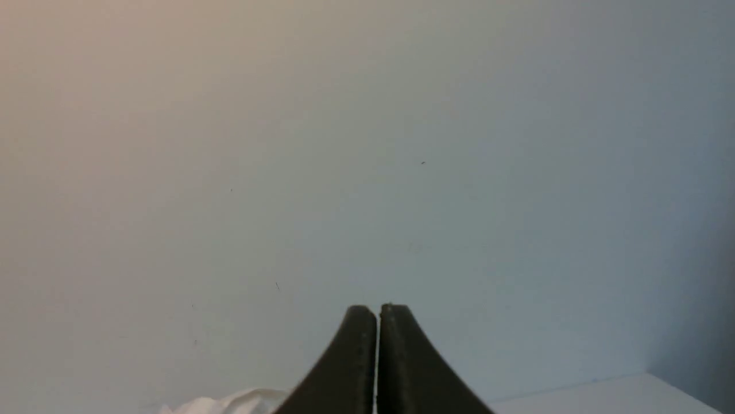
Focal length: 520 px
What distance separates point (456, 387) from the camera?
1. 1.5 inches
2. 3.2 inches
2.
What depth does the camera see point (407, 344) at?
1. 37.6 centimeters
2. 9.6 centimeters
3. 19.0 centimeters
2.
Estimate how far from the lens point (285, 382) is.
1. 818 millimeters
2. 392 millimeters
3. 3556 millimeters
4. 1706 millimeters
1.
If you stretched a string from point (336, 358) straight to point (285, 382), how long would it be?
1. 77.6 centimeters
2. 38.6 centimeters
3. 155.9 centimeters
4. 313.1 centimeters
1.
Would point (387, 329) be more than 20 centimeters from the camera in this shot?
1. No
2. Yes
1.
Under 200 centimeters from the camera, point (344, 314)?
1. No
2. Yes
2.
